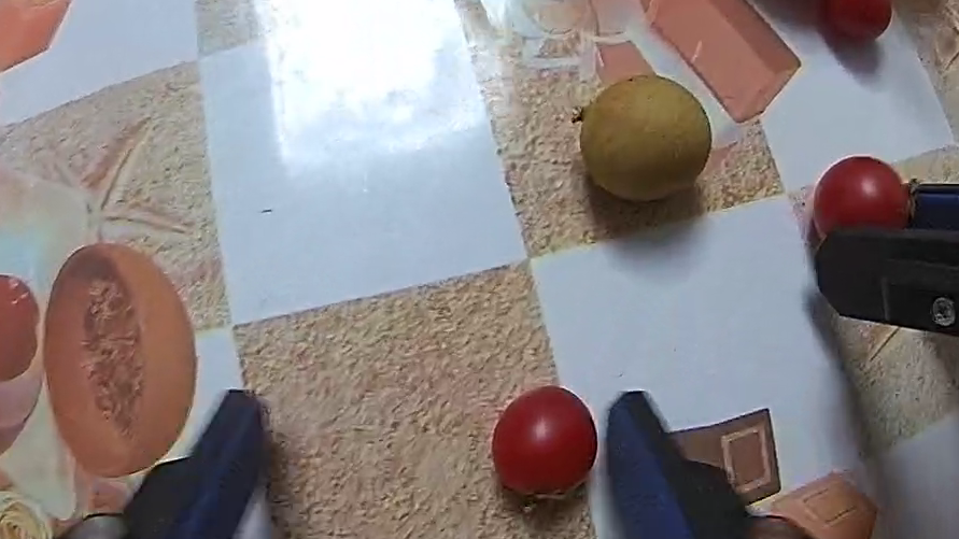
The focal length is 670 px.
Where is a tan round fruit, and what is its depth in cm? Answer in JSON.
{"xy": [644, 128], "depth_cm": 12.1}
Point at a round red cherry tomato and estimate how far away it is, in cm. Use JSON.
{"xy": [543, 438], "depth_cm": 11.3}
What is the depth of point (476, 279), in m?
0.137
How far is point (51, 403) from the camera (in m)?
0.133
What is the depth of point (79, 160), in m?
0.148
